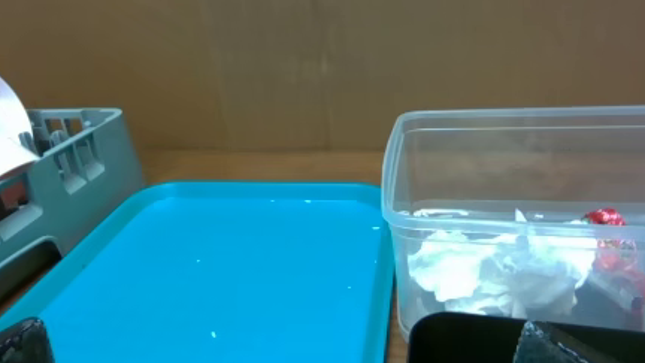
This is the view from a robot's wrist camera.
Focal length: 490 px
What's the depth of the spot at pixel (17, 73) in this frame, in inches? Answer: Approximately 28.5in.
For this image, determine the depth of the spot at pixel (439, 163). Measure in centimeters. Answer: Estimated at 45.4cm.
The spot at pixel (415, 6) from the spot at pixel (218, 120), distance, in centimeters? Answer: The distance is about 30.0cm.
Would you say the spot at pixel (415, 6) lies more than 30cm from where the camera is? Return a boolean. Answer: True
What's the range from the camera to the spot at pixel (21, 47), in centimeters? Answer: Around 69.5cm.
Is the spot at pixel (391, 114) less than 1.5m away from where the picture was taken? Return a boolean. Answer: True
